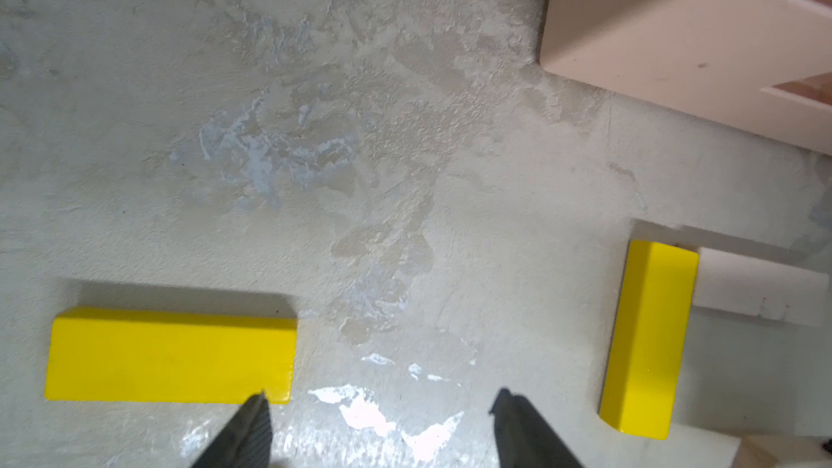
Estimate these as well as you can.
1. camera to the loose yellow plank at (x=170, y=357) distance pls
I'd say 6.0 inches.
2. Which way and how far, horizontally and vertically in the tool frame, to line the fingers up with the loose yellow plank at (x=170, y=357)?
You'd move 3.5 inches left and 1.3 inches down.
